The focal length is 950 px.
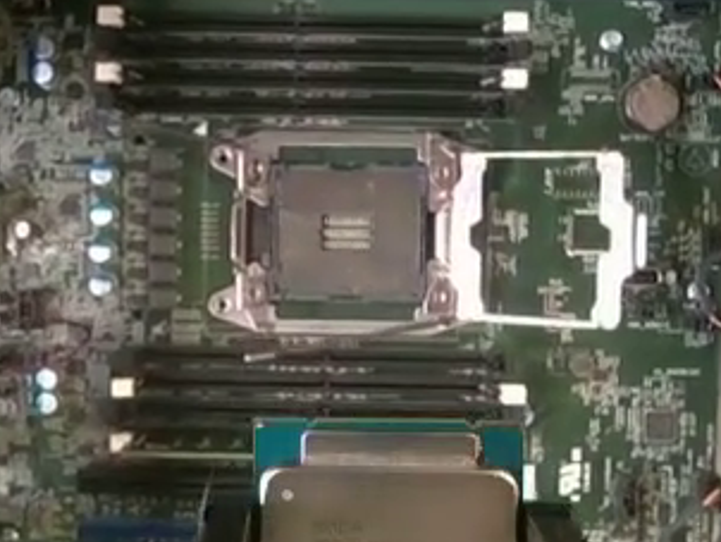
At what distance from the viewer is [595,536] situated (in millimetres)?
372

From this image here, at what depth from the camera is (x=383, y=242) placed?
1.173 ft

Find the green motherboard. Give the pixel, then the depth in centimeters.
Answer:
[600,378], 36.9 centimeters

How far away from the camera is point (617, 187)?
0.33 m

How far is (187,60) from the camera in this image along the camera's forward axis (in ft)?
1.15

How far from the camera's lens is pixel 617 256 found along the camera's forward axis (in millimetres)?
331

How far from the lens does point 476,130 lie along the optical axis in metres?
0.36

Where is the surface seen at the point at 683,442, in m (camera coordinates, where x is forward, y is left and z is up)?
(0.372, -0.125, -0.066)

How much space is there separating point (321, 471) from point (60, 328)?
22.3 cm

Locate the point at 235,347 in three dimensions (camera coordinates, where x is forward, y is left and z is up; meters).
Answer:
(0.357, 0.048, -0.029)

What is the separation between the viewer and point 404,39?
13.98 inches

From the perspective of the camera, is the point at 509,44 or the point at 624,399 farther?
the point at 624,399

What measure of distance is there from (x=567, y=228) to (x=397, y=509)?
0.22 m

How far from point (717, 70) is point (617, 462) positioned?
154 millimetres

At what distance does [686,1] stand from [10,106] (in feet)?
0.84

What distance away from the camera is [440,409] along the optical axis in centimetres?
36.0

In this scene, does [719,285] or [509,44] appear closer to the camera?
[509,44]

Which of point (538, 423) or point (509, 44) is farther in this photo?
point (538, 423)
